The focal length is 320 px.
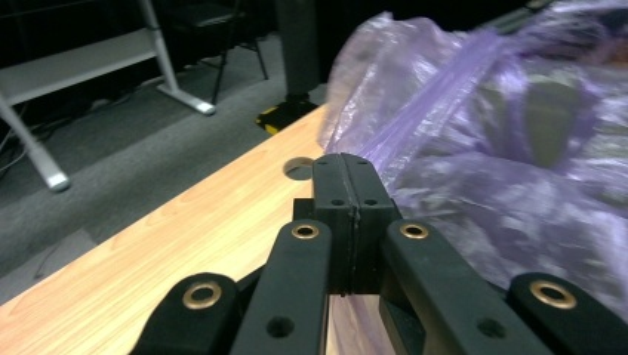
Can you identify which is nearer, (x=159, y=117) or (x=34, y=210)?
(x=34, y=210)

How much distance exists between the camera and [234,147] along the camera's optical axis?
5.133 feet

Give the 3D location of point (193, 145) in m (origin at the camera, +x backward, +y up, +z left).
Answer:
(-1.568, 0.157, 0.589)

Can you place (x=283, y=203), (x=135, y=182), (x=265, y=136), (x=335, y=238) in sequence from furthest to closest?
(x=265, y=136), (x=135, y=182), (x=283, y=203), (x=335, y=238)

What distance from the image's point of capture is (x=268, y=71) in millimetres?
2166

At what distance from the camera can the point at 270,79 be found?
208.3 cm

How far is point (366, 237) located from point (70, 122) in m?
2.129

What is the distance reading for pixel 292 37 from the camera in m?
1.406

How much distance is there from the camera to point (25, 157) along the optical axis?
4.925 ft

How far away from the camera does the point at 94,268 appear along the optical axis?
32.7cm

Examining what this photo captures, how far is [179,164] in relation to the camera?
146.3 cm

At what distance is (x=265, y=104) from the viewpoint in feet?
6.098

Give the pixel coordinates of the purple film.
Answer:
(505, 148)

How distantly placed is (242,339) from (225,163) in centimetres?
148.1

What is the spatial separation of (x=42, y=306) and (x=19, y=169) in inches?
61.88

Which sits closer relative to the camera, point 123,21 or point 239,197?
point 239,197

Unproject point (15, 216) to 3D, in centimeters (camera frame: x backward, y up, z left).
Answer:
(-123.8, -15.2, 115.8)

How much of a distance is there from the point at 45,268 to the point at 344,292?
1.370 metres
